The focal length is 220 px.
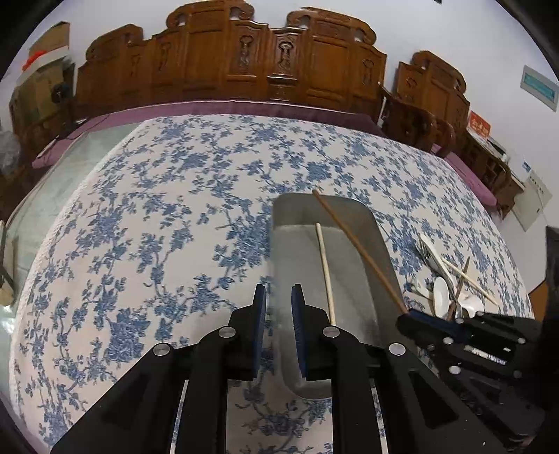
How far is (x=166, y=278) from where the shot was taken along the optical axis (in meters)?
0.214

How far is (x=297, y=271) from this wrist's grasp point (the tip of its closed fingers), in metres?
0.111

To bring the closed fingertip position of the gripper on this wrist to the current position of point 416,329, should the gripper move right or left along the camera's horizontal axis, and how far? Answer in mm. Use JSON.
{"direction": "right", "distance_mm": 103}

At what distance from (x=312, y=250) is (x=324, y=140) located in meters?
0.340

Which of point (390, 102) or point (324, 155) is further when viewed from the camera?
point (390, 102)

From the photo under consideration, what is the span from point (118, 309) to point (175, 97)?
4.107 ft

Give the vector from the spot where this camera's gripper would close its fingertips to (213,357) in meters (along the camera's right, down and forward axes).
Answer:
(-0.023, 0.007, -0.066)

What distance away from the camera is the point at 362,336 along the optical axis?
0.648ft

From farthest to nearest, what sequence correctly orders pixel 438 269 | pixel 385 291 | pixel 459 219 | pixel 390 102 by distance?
pixel 390 102, pixel 459 219, pixel 438 269, pixel 385 291

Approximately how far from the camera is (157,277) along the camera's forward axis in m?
0.212

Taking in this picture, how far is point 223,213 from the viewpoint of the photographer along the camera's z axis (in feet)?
0.933

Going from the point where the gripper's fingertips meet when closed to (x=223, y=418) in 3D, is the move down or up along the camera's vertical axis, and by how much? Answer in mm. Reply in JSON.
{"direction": "down", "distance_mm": 16}

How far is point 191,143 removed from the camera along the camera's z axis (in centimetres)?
40.5

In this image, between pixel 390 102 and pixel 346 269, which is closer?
pixel 346 269

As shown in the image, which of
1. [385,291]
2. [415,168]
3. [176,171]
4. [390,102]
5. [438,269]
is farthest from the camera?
[390,102]

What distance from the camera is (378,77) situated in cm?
90.5

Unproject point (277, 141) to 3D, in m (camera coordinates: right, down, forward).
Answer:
(-0.004, -0.211, 0.439)

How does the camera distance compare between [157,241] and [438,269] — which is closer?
[157,241]

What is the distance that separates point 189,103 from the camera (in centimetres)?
91.6

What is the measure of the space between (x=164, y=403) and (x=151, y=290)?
187 millimetres

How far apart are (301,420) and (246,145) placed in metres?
0.457

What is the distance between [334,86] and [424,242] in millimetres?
1120

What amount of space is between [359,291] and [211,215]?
0.211 metres

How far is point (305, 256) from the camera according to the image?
254 millimetres

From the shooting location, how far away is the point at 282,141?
44.5 cm

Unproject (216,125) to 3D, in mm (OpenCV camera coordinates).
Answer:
(-158, -283, 473)

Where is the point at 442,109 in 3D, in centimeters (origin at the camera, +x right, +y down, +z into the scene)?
(113.0, -88.8, 96.4)
